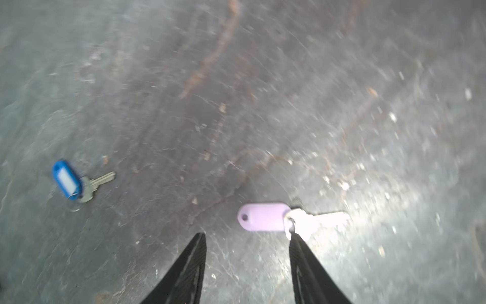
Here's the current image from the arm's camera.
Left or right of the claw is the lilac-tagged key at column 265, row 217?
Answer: right
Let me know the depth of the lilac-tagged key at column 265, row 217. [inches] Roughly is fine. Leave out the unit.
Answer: 6
